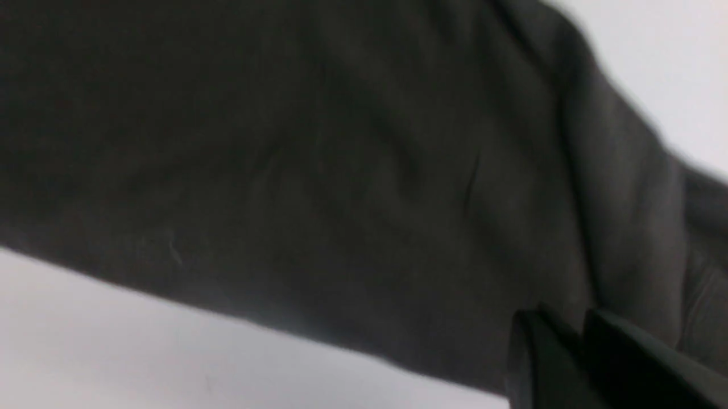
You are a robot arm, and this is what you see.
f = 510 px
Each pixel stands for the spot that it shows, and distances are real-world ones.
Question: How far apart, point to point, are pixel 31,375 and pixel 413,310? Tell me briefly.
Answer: Roughly 0.189 meters.

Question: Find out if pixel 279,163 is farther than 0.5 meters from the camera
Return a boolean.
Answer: False

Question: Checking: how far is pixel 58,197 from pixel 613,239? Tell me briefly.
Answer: Just about 0.281 meters.

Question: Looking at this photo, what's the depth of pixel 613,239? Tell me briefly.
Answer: About 0.258 meters.

